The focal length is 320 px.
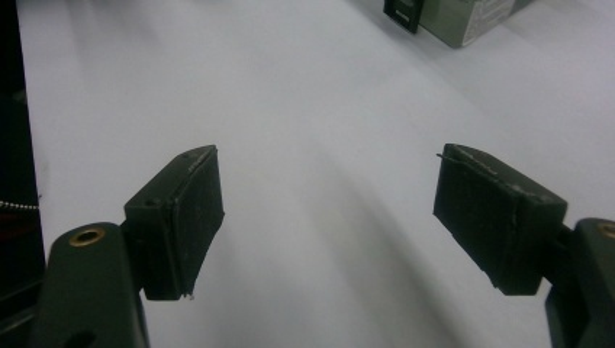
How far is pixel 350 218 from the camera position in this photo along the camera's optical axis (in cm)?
14.4

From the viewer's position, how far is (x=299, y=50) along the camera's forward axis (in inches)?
7.88

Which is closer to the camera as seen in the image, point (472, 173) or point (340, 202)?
point (472, 173)

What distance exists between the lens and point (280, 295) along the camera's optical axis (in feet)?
0.438

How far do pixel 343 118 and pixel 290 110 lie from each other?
0.030 m

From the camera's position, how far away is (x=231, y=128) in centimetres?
18.1

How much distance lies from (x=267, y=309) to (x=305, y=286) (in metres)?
0.018

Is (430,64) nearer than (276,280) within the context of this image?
No

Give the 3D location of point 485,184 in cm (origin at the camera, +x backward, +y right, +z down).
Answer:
(-8.0, 4.5, 0.3)

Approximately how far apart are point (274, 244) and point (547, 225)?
104 millimetres

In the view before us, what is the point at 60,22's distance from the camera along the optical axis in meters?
0.269

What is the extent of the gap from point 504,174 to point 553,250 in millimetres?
20

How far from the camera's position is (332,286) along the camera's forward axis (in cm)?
13.1

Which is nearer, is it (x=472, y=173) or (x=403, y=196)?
(x=472, y=173)

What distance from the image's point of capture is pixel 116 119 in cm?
20.1

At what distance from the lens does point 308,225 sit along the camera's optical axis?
0.146 m

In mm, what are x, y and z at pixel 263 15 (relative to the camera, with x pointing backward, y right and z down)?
(-223, -31, -113)
